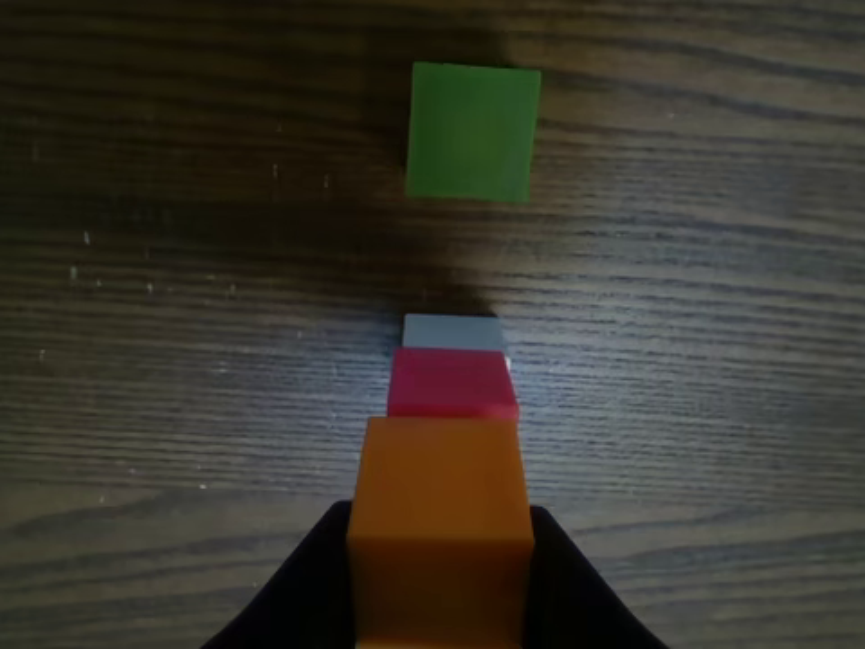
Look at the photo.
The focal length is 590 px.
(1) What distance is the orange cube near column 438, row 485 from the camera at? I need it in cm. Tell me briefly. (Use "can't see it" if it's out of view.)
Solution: Close to 8.8 centimetres.
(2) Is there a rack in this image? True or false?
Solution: false
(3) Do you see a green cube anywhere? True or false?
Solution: true
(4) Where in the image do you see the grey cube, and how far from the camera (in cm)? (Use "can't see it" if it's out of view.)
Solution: column 456, row 332, 15.3 centimetres
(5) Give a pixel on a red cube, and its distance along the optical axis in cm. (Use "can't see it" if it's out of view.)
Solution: column 451, row 383, 12.5 centimetres
